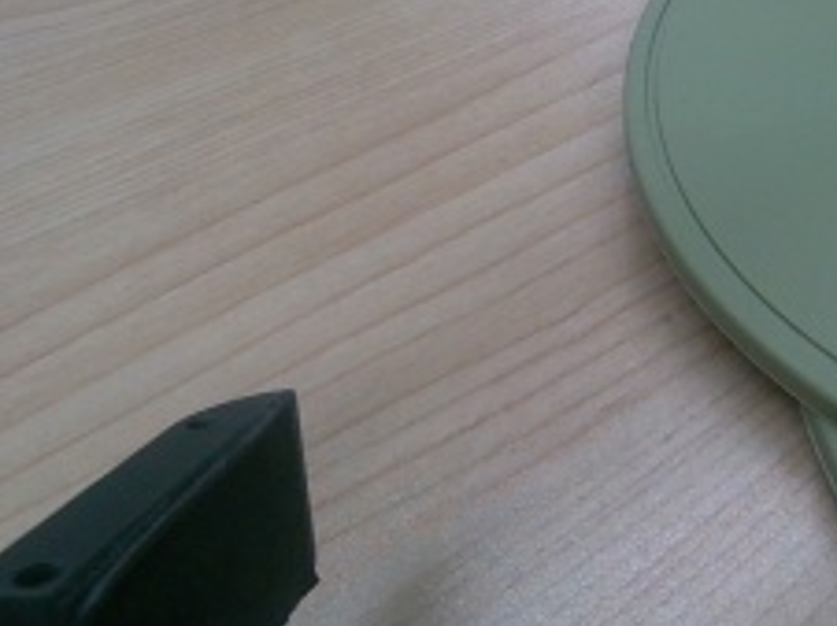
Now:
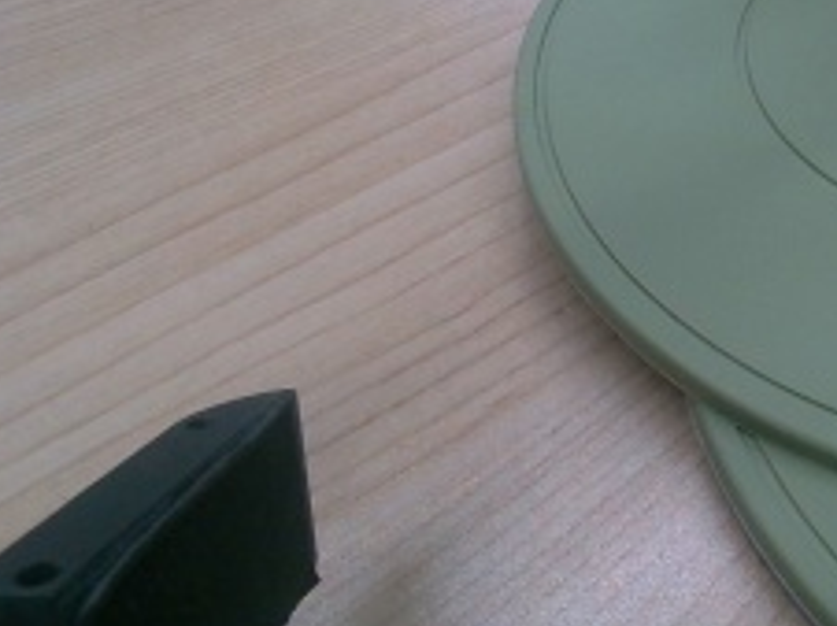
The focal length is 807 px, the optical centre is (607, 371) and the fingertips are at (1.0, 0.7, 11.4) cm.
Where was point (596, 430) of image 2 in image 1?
[710, 437]
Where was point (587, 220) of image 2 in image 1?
[697, 219]
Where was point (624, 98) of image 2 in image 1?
[739, 103]
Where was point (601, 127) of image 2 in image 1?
[718, 132]
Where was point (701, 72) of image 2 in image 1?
[817, 77]
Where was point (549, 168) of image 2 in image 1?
[660, 166]
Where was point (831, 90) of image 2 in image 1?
out of view
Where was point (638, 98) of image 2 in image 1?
[754, 103]
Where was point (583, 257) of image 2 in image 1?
[693, 256]
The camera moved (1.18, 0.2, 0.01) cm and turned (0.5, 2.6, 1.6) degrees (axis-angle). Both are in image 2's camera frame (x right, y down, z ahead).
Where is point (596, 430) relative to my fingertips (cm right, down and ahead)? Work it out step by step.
Same point in image 1: (710, 437)
Lens distortion: small
With the camera's turn undone = (710, 437) rotated by (-0.5, -2.6, -1.6) degrees = (675, 441)
Shift in x = 675 − 596 = 79 px
Pixels from centre = 675 − 607 = 68 px
Depth = (focal length × move right − pixels from centre × move ahead) / shift = (807 × 1.18 − 68 × 0.01) / 79 = (952.26 − 0.68) / 79 = 951.58 / 79 = 12.0 cm
Right of the camera = (x − centre x) × depth / focal length = (596 − 607) × 12.0 / 807 = -0.2 cm
Down from the camera = (y − centre y) × depth / focal length = (430 − 371) × 12.0 / 807 = 0.9 cm
From the fingertips = (right, down, depth) − fingertips = (-0.2, 0.9, 12.0) − (1.0, 0.7, 11.4) = (-1.2, 0.2, 0.6) cm
Between the fingers? maybe
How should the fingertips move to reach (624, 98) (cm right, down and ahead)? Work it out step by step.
Same point in image 1: (739, 103)
Lens distortion: small
With the camera's turn undone = (739, 103) rotated by (-0.5, -2.6, -1.6) degrees = (694, 109)
Shift in x = 694 − 624 = 70 px
Pixels from centre = 694 − 607 = 87 px
Depth = (focal length × move right − pixels from centre × move ahead) / shift = (807 × 1.18 − 87 × 0.01) / 70 = (952.26 − 0.87) / 70 = 951.39 / 70 = 13.6 cm
Right of the camera = (x − centre x) × depth / focal length = (624 − 607) × 13.6 / 807 = 0.3 cm
Down from the camera = (y − centre y) × depth / focal length = (98 − 371) × 13.6 / 807 = -4.6 cm
From the fingertips = (right, down, depth) − fingertips = (0.3, -4.6, 13.6) − (1.0, 0.7, 11.4) = (-0.7, -5.3, 2.2) cm
Between the fingers? no
